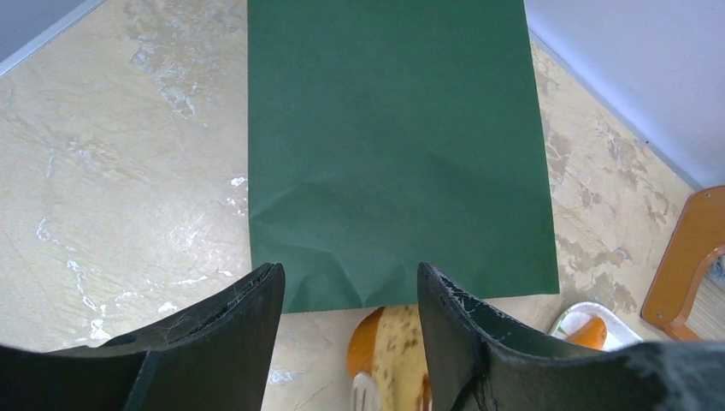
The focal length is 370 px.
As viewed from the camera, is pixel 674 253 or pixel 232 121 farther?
pixel 674 253

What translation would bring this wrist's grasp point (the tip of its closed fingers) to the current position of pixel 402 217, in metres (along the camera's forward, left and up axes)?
(0.121, -0.032, 0.018)

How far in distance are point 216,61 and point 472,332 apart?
34.4 cm

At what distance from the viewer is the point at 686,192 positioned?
45.6 cm

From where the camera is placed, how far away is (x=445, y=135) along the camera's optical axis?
286 mm

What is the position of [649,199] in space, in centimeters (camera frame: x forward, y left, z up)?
(43.8, -33.9, 1.2)

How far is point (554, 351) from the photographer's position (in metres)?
0.07

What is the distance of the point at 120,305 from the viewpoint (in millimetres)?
284

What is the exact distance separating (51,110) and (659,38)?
56.9 cm

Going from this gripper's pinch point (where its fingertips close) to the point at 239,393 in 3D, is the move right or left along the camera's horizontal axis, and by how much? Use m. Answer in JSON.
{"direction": "left", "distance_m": 0.026}

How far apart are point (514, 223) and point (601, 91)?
0.28 metres

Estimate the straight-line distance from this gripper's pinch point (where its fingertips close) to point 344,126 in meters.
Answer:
0.15

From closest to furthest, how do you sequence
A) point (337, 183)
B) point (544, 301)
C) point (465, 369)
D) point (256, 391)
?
point (465, 369) < point (256, 391) < point (337, 183) < point (544, 301)

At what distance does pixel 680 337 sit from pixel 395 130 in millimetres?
382

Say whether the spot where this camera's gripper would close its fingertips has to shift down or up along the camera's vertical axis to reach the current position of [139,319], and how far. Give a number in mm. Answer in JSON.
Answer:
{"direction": "down", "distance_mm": 62}

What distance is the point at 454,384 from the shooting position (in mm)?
88

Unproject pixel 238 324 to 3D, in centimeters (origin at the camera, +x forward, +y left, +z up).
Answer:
(9.4, 3.3, -3.0)

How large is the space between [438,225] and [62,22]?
361 mm

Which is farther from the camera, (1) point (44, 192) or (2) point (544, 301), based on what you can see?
(2) point (544, 301)

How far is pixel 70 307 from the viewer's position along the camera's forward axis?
27.5cm

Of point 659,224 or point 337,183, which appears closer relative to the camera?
point 337,183

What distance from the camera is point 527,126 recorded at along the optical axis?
0.31 metres

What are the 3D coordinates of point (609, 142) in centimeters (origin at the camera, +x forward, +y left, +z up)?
(43.8, -29.0, 8.0)

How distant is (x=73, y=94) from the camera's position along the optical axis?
0.986ft

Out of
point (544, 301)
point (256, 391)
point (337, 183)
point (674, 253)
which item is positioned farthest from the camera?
point (674, 253)

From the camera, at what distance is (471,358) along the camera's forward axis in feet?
0.25

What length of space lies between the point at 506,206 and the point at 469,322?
0.22 m
